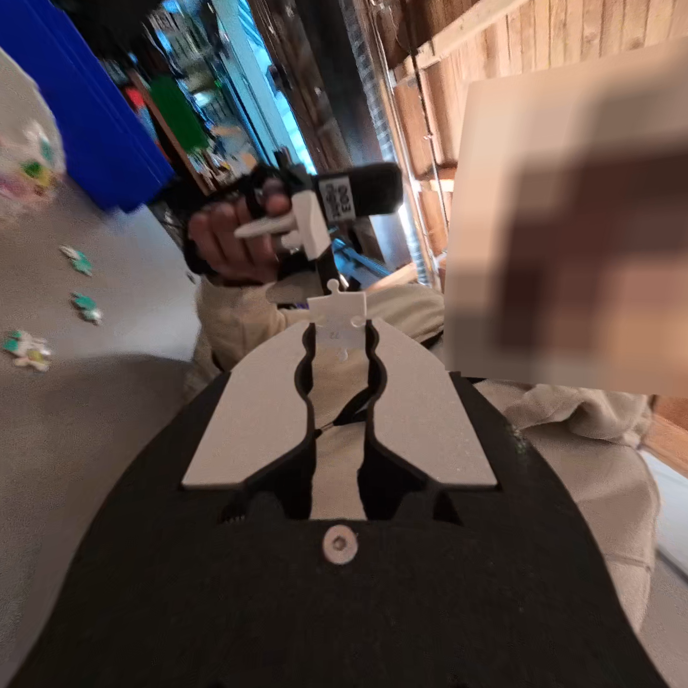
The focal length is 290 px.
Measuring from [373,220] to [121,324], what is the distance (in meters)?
4.661

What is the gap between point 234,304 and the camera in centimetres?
33.7

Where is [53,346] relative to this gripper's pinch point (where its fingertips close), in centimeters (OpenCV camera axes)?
(-25.2, 1.2, 10.9)

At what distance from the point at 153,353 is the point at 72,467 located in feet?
0.634

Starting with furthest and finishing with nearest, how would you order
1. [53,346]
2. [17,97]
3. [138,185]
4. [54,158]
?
[138,185] → [53,346] → [54,158] → [17,97]

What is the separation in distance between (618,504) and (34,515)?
0.441 meters

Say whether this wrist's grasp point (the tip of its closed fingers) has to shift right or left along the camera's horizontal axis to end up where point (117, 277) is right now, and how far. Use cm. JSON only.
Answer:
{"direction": "left", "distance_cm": 31.2}

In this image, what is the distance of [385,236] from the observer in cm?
466.7

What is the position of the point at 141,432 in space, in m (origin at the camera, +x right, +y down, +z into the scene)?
(-0.206, 0.090, 0.294)

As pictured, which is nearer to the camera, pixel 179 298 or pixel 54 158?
pixel 54 158

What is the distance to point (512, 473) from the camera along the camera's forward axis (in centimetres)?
6.4

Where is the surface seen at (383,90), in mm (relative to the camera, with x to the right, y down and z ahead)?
(436, -2815, 3205)

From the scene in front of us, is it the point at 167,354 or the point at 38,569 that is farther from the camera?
the point at 167,354

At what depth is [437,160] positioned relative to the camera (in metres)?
3.947

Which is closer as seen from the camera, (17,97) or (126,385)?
(17,97)

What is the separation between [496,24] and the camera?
246.2 cm

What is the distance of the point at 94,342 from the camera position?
298 millimetres

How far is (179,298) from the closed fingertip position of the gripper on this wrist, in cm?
52.9

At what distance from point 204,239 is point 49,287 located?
18.2 cm

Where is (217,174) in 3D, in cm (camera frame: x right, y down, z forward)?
(-111.1, -148.8, 253.1)

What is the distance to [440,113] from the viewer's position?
3520 mm

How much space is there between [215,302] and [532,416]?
13.83 inches

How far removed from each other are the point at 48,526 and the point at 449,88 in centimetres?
446.5

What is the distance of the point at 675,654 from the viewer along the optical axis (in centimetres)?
191.5

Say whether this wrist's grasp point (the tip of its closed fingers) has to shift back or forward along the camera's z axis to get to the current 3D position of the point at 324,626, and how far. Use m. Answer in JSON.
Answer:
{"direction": "back", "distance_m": 0.103}

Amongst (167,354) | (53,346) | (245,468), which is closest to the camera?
(245,468)

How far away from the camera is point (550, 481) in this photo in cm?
6.2
